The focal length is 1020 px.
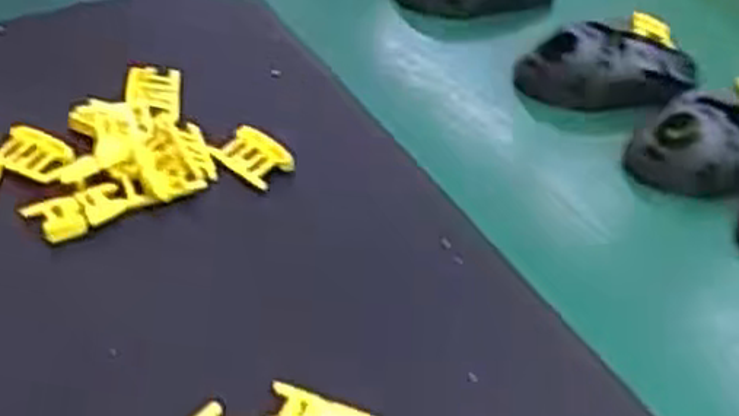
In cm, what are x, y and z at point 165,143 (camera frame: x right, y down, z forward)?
(-10.0, -3.2, 51.3)

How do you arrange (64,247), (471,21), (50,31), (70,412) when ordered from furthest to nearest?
1. (471,21)
2. (50,31)
3. (70,412)
4. (64,247)

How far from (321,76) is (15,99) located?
0.17 m

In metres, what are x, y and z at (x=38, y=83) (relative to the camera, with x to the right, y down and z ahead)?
(-0.179, -0.068, 0.573)

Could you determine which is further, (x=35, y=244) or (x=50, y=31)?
(x=50, y=31)

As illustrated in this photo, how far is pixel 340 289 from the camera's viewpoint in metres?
0.53

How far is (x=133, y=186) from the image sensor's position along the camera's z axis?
19.86 inches

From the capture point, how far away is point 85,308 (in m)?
0.52

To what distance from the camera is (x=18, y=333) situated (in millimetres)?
536

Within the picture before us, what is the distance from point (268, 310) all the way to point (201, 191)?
0.229 feet

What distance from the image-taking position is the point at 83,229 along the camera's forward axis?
48.8 cm

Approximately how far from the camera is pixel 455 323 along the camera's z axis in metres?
0.52

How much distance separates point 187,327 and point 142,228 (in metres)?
0.06

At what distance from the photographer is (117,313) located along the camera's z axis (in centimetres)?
52.4

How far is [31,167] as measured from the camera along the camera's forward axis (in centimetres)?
51.6

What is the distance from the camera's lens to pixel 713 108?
57.3 cm

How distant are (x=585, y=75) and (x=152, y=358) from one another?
0.31 meters

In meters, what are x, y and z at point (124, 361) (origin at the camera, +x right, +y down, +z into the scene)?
(-0.124, 0.078, 0.537)

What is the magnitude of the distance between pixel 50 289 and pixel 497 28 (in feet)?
1.10

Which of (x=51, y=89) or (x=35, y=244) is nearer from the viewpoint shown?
(x=35, y=244)

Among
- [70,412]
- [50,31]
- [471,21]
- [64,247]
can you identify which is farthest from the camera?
[471,21]

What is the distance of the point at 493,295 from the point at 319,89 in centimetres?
16.3
